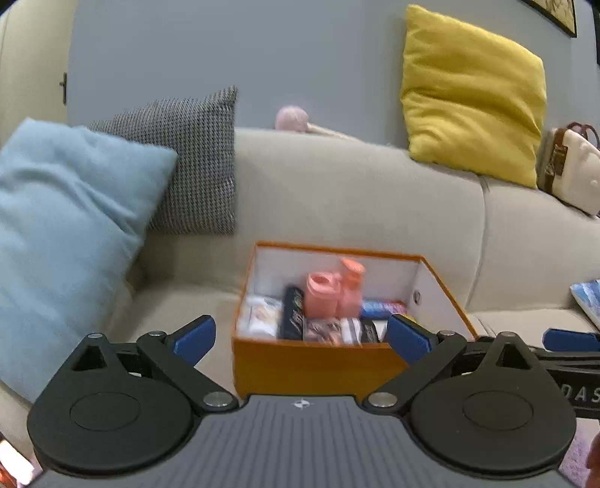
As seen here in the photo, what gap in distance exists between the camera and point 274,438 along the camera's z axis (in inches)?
1.87

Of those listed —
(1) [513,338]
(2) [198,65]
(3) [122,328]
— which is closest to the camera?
(1) [513,338]

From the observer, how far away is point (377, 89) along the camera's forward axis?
583 mm

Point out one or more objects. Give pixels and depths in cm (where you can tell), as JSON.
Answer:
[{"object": "houndstooth cushion", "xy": [187, 158], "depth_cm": 41.0}, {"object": "blue book", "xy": [589, 301]}, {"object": "light blue cushion", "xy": [71, 233], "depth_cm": 27.5}, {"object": "orange box", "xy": [311, 364], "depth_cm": 27.3}]

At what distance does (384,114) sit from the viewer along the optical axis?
609mm

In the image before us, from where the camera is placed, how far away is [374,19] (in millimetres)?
501

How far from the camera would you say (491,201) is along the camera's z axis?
51.8 centimetres

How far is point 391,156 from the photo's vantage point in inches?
20.71

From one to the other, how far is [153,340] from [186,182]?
0.388 m

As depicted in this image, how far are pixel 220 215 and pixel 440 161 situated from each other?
44.9 centimetres

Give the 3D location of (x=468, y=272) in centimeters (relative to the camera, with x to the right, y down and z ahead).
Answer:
(36.4, 6.1, 53.0)

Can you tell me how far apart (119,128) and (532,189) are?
3.109 ft

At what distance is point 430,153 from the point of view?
513mm

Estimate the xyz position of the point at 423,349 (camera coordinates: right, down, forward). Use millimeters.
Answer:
(50, 42, 100)

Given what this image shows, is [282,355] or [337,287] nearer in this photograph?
[282,355]

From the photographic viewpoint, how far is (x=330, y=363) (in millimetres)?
273

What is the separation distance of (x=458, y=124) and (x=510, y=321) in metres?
0.451

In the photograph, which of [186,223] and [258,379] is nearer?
[258,379]
